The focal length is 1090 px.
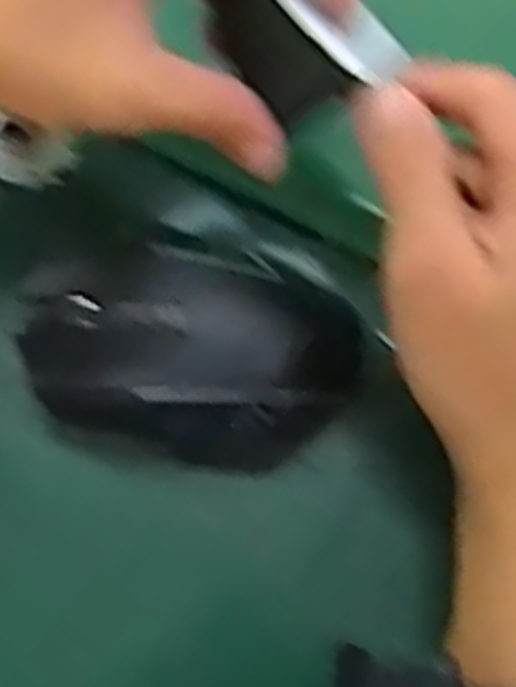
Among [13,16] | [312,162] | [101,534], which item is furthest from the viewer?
[101,534]

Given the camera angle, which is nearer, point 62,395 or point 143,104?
point 143,104

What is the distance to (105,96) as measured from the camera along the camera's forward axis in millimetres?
325

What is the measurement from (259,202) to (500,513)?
0.512ft

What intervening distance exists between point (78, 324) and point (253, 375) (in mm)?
62

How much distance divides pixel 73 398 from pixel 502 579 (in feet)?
0.492

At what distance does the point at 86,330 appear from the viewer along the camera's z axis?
36.5 cm

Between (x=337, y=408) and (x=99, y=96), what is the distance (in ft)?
0.440

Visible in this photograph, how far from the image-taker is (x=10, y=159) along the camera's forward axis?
402 millimetres

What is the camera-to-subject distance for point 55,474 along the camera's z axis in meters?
0.512

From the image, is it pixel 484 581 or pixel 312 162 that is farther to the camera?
pixel 312 162

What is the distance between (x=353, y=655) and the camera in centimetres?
31.0

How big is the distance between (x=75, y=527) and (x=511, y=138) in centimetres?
28.0

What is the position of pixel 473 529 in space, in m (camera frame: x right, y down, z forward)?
(0.066, 0.057, 0.334)

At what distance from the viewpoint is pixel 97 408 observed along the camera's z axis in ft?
1.199

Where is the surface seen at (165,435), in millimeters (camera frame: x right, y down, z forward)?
(-32, 32, 377)

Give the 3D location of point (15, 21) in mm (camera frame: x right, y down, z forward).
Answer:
(-67, -88, 304)

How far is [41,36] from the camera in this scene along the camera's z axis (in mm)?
308

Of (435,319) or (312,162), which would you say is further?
(312,162)

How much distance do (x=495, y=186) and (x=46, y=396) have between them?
163mm

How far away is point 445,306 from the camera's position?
316 mm

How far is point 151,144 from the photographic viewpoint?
413 mm

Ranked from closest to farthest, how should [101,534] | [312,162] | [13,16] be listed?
[13,16] < [312,162] < [101,534]
